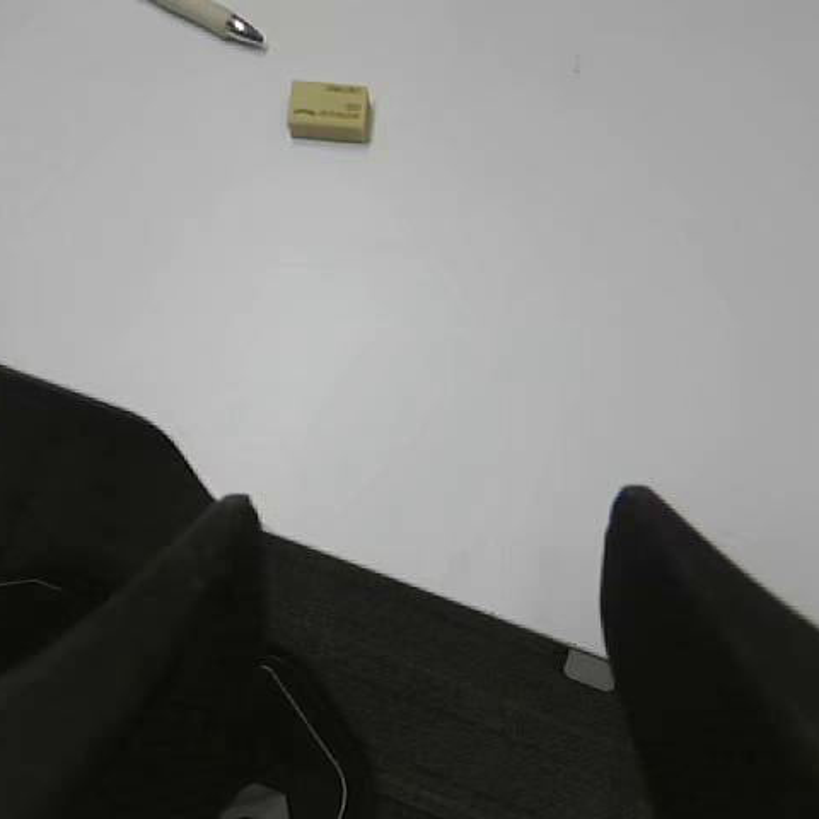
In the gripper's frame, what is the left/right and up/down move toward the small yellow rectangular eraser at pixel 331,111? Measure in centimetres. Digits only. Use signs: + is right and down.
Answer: -3.9, -3.0
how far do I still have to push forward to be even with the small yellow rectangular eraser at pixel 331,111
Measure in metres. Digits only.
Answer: 0.262
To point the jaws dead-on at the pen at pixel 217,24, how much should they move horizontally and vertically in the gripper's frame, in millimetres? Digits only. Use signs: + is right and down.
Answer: -90, -62
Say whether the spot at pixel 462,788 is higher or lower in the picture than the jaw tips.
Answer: lower
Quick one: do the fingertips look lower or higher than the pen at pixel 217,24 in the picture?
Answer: lower
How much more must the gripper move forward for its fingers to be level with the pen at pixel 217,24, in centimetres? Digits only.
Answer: 30.1
